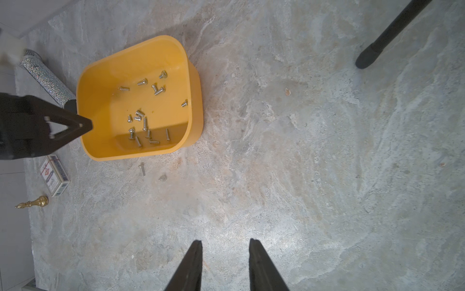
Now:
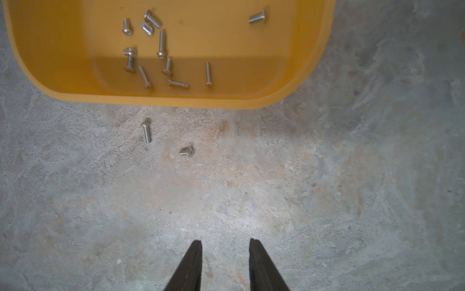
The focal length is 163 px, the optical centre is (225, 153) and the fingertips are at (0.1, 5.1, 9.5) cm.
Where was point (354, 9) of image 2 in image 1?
[231, 90]
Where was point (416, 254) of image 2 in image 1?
[307, 228]
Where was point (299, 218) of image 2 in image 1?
[230, 212]
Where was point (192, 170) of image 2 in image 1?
[166, 189]
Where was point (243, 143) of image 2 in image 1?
[191, 169]
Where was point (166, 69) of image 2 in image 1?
[147, 136]
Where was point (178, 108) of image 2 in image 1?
[156, 155]
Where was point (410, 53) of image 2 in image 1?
[264, 105]
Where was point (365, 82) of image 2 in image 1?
[245, 124]
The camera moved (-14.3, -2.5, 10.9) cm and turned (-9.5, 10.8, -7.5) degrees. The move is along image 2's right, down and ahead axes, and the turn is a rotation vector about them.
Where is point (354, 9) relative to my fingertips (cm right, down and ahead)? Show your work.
In image 1: (231, 90)
Lens distortion: small
Corrected for the turn = (231, 90) rotated by (9.5, -10.8, 7.5) degrees = (210, 55)
Disparity in x = 210 - 354 = -144 px
Pixels from centre = 210 - 225 = -15 px
Depth = (focal length · move right - pixels from centre · move ahead) / disparity = (163 · (-14.3) - (-15) · 10.9) / (-144) = (-2330.9 - (-163.5)) / (-144) = -2167.4 / (-144) = 15.1 cm
Right of the camera ≈ 11.9 cm
Down from the camera ≈ -12.4 cm
Offset = (right, down, depth) - fingertips = (11.9, -12.4, 15.1) - (0.1, 5.1, 9.5) = (11.8, -17.5, 5.6) cm
Between the fingers? no
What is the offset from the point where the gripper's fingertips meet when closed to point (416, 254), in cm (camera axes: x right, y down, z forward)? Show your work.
In image 1: (307, 228)
Lens distortion: small
Corrected for the turn = (307, 228) rotated by (9.5, -10.8, 7.5) degrees = (261, 200)
Disparity in x = 261 - 416 = -155 px
Pixels from centre = 261 - 225 = 36 px
Depth = (focal length · move right - pixels from centre · move ahead) / disparity = (163 · (-14.3) - 36 · 10.9) / (-155) = (-2330.9 - 392.4) / (-155) = -2723.3 / (-155) = 17.6 cm
Right of the camera ≈ 20.7 cm
Down from the camera ≈ 10.1 cm
Offset = (right, down, depth) - fingertips = (20.7, 10.1, 17.6) - (0.1, 5.1, 9.5) = (20.6, 5.0, 8.1) cm
Between the fingers? no
